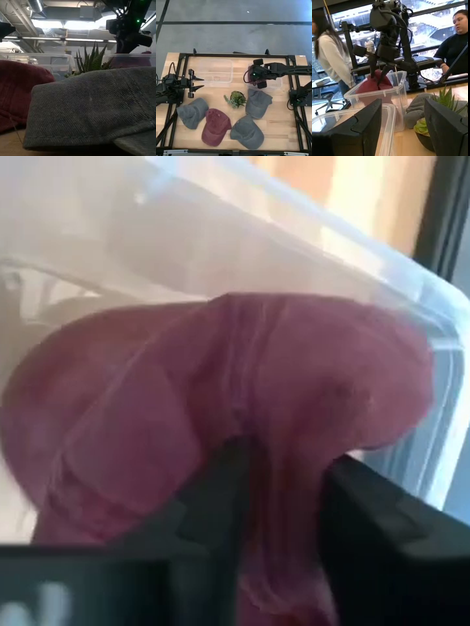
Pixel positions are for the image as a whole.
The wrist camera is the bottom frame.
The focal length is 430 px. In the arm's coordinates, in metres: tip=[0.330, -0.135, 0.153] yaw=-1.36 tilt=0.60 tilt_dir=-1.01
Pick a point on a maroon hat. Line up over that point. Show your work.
Maroon hat: pixel (201, 429)
Going straight down, the gripper lands at: (95, 383)
Error right in the picture ≈ -0.017 m (as if seen from straight overhead; perspective puts the point's pixel right of the landing spot)
Error up in the picture ≈ 0.009 m (as if seen from straight overhead; perspective puts the point's pixel below the landing spot)
Picture right, in the arm's axes = (cos(yaw), sin(yaw)) = (cos(-1.36), sin(-1.36)) = (0.209, -0.978)
Picture up, in the arm's axes = (-sin(yaw), cos(yaw)) = (0.978, 0.209)
Move = error right · picture right + error up · picture up = -0.017 · (0.209, -0.978) + 0.009 · (0.978, 0.209) = (0.005, 0.019) m
Target = tip + move = (0.330, -0.135) + (0.005, 0.019) = (0.335, -0.116) m
Length of the move = √(0.005² + 0.019²) = 0.01965 m
Lined up before moving (within 0.02 m)? 0.01965 < 0.02, so yes
